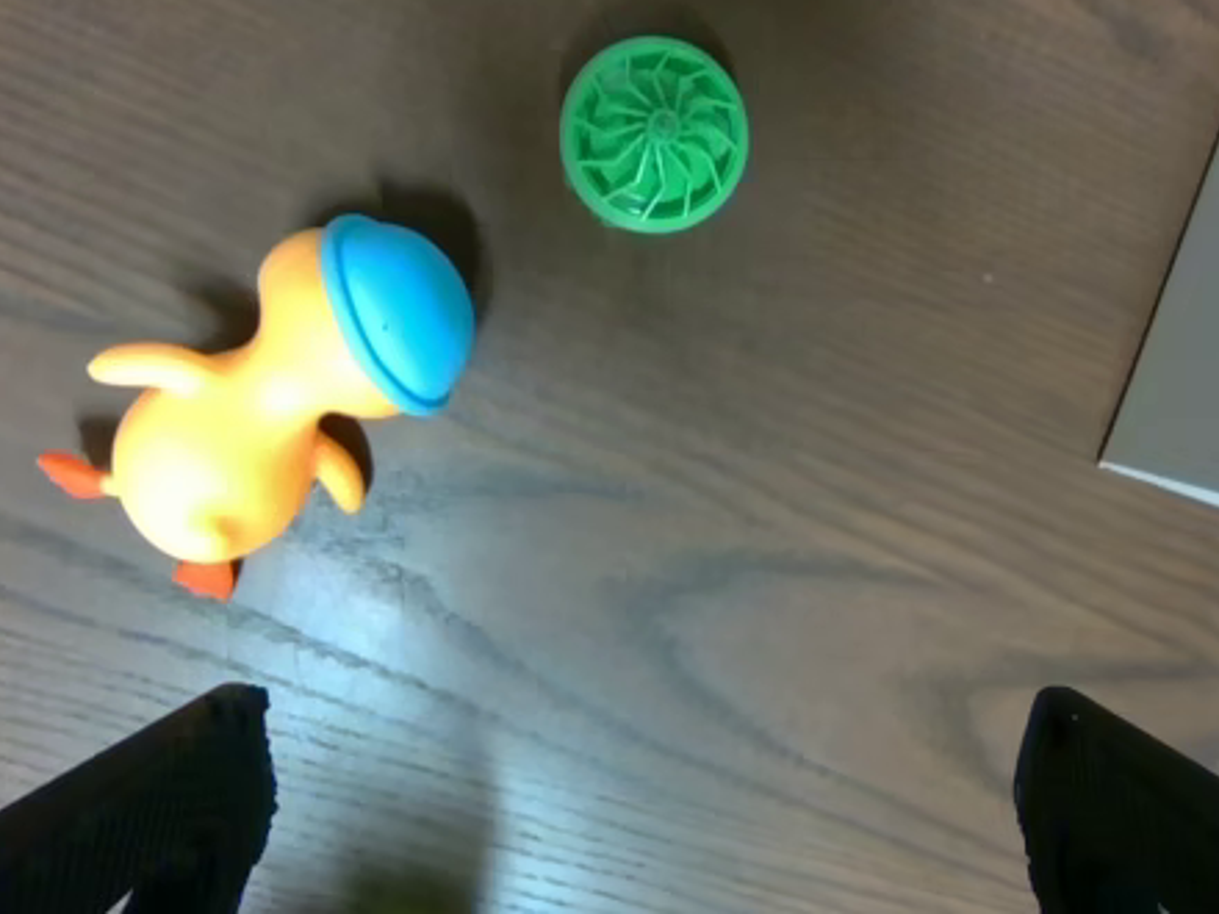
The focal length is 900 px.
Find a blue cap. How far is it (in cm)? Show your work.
Pixel: (400, 303)
Edges: (356, 215), (447, 398)
Apparent span = √((447 − 356)² + (398 − 215)²) = 204 px
True span ≈ 5.1 cm
Depth = focal length × true span / apparent span = 900 × 5.1 / 204 = 22.5 cm
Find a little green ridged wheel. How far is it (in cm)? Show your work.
Pixel: (655, 128)
Edges: (653, 37), (653, 231)
Apparent span = 231 − 37 = 194 px
True span ≈ 5.1 cm
Depth = focal length × true span / apparent span = 900 × 5.1 / 194 = 23.7 cm
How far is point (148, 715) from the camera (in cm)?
26.6
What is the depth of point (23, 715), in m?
0.261
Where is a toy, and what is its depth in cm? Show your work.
Pixel: (358, 347)
Edges: (122, 503), (458, 277)
Apparent span = √((458 − 122)² + (503 − 277)²) = 405 px
True span ≈ 9.9 cm
Depth = focal length × true span / apparent span = 900 × 9.9 / 405 = 22.0 cm
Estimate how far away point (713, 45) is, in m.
0.265
